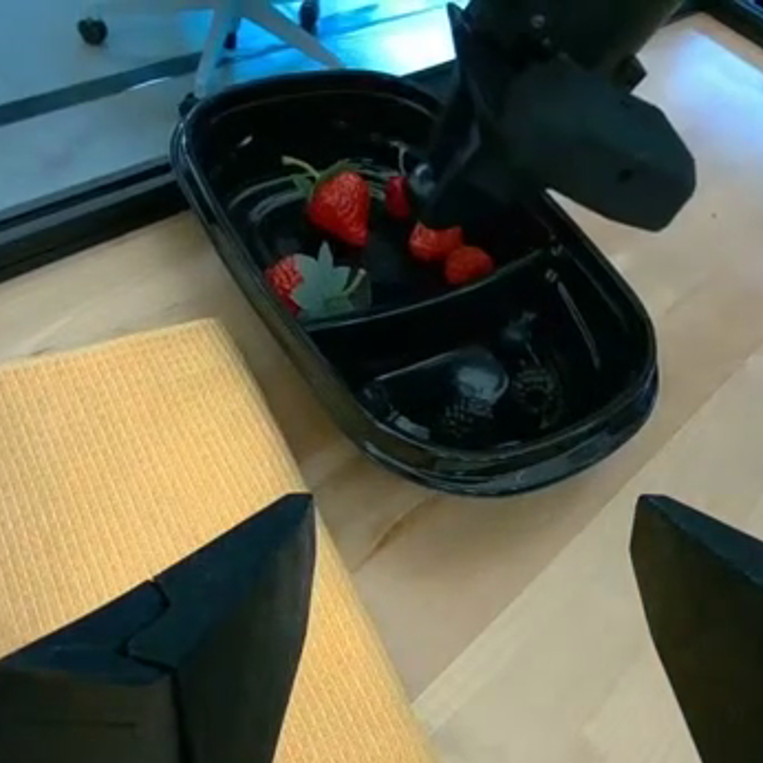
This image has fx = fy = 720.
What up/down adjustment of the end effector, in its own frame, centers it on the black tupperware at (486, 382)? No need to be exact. down by 0.04 m
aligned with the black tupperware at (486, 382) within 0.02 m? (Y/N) N
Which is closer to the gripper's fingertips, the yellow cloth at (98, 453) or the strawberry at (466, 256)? the yellow cloth
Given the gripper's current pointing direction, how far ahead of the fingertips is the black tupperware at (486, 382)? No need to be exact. 0.20 m
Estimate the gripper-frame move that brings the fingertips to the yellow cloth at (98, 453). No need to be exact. left by 0.11 m, down by 0.04 m, forward by 0.12 m
